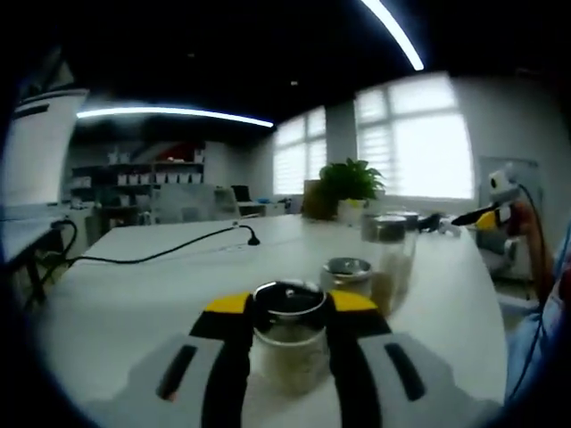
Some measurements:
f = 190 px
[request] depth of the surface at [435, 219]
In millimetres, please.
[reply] 655
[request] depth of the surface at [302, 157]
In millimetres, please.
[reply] 3812
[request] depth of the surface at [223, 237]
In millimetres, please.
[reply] 628
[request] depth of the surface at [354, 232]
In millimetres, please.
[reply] 752
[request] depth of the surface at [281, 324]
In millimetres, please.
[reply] 87
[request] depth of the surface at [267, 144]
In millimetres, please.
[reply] 4827
